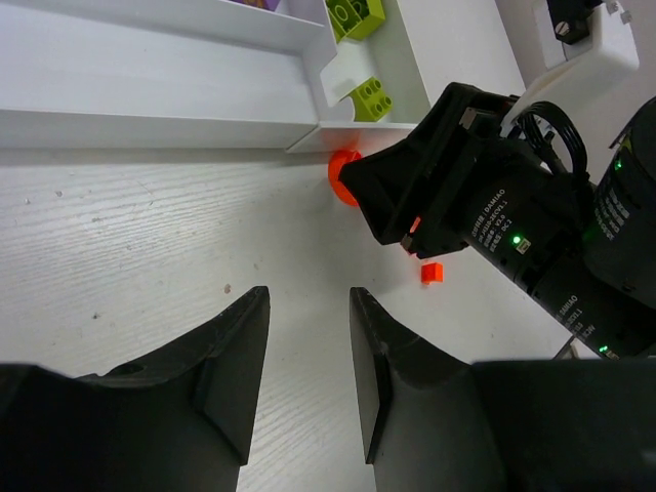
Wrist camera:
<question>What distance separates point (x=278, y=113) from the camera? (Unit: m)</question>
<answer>About 0.286 metres</answer>
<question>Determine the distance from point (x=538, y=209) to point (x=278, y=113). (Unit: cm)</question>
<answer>About 18.5 centimetres</answer>
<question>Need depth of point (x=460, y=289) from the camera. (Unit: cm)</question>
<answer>About 38.6 centimetres</answer>
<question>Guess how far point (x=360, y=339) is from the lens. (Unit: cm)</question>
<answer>About 11.7 centimetres</answer>
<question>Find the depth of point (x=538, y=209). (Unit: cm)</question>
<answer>About 19.0 centimetres</answer>
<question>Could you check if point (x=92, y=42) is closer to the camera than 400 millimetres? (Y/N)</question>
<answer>Y</answer>
